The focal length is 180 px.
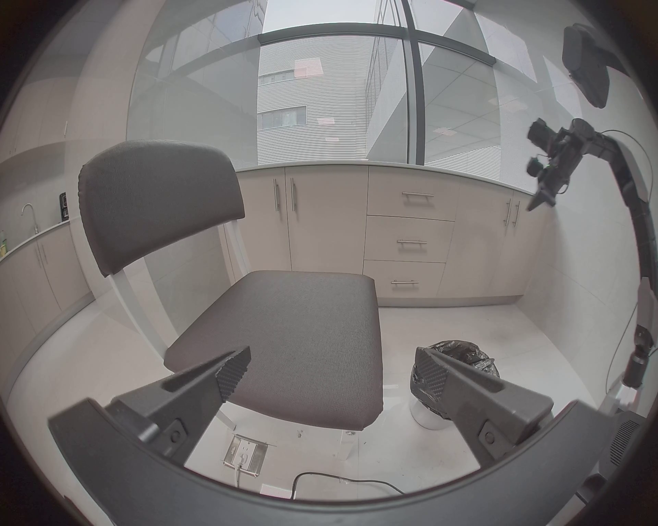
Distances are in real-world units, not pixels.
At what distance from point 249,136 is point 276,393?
57.17 inches

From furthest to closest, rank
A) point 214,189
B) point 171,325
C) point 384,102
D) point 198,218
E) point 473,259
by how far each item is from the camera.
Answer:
point 384,102 > point 473,259 > point 171,325 > point 214,189 > point 198,218

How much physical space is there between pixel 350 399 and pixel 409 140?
4.866ft

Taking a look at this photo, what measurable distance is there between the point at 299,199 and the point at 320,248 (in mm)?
258

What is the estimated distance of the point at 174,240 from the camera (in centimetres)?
26.6

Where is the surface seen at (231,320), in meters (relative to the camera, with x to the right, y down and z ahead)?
(-0.191, 0.112, 0.308)

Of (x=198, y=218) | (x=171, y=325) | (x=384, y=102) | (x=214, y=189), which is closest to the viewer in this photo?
(x=198, y=218)

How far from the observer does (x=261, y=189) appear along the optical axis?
0.771m

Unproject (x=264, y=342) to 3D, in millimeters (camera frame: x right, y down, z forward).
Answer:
(-106, 129, 263)

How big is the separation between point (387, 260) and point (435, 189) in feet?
1.354

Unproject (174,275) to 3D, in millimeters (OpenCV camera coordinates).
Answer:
(-641, 51, 589)

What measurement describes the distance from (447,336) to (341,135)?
4.762ft

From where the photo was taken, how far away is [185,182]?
0.272 m

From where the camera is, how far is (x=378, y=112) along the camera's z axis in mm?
1017

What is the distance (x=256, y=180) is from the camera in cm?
75.6

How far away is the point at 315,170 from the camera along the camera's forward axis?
725 millimetres

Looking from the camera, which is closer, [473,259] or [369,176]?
[369,176]

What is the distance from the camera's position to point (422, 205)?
739 mm

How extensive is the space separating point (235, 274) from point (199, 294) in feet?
0.861

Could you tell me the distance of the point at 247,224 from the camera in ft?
2.779

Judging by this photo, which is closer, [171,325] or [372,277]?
[171,325]

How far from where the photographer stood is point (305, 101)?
1.013m

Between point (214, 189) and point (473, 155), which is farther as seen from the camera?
point (473, 155)
